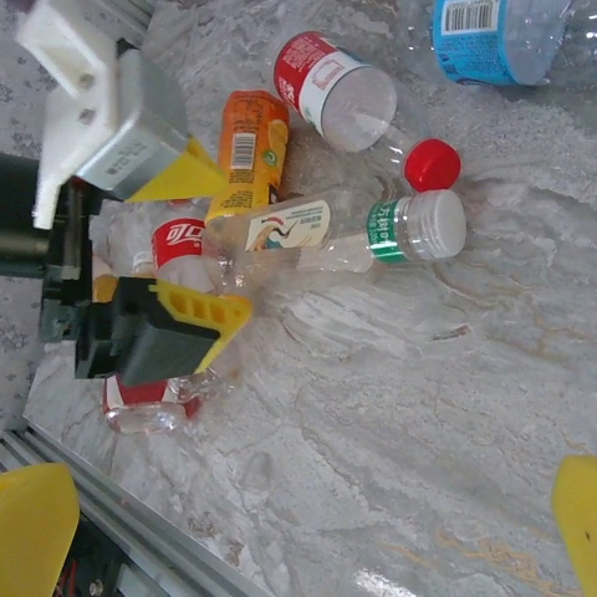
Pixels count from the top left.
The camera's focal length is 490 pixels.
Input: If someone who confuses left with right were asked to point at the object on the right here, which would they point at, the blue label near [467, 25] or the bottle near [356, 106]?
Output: The bottle
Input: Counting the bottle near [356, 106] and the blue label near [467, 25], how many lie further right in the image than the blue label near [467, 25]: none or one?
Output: None
